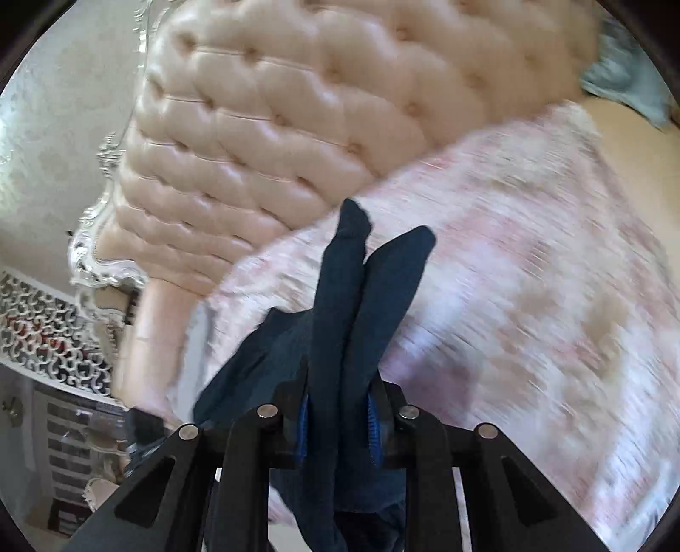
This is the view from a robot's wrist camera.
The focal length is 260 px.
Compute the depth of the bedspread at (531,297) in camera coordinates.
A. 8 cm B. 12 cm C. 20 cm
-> C
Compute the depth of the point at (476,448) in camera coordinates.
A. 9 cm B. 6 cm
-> B
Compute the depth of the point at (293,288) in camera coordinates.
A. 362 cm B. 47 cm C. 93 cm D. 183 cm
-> B
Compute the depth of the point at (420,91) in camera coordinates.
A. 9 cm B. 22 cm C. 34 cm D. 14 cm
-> C
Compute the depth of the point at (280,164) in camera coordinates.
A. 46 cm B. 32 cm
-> A
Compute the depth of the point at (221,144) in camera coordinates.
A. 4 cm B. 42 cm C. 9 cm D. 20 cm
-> B
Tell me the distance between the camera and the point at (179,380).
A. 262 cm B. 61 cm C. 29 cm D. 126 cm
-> B
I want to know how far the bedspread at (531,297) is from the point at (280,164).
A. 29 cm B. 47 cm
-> B
